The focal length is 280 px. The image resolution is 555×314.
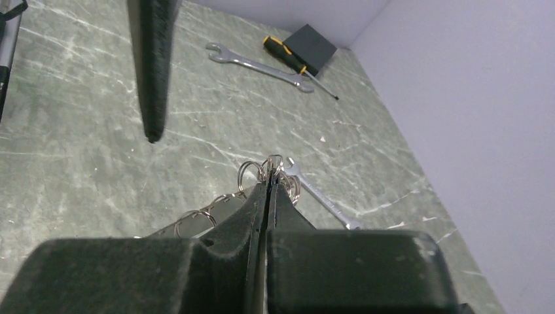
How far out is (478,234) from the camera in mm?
553

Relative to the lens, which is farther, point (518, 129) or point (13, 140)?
point (518, 129)

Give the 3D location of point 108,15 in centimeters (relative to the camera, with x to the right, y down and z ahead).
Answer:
(-26.9, -21.7, 43.4)

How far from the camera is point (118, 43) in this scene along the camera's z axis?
412 mm

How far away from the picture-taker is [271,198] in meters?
0.119

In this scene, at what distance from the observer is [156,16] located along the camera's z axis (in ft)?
0.247

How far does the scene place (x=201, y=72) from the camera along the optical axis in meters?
0.464

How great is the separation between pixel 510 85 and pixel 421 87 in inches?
6.84

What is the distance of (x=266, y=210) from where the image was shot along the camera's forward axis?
10.6 centimetres

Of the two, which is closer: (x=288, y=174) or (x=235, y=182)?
(x=235, y=182)

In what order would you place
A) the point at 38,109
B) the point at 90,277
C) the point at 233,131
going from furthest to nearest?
the point at 233,131 > the point at 38,109 > the point at 90,277

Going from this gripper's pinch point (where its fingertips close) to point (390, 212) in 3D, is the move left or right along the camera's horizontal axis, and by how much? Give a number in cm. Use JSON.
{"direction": "right", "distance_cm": 19.8}

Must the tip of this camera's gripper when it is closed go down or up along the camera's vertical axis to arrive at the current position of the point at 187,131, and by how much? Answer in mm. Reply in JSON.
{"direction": "up", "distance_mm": 52}

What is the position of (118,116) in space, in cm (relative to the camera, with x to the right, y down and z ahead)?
(-20.4, -4.9, 35.0)

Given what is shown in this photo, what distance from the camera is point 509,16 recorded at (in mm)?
515

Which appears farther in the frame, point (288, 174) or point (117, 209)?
point (288, 174)

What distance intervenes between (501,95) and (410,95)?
18.8cm

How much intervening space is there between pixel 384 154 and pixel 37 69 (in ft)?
1.903

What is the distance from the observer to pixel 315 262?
0.103 ft

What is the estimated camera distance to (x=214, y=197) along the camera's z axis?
35.4cm

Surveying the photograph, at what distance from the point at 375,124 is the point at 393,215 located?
23.1 cm

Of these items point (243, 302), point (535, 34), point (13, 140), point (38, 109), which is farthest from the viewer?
point (535, 34)

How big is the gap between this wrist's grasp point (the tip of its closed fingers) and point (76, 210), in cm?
23.4

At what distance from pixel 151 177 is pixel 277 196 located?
0.845 ft

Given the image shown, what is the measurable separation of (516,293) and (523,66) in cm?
40.4

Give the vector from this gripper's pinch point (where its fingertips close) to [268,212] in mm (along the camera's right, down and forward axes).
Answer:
(1, 2, -47)

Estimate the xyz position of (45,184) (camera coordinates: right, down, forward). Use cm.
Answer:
(-23.1, 2.8, 27.3)
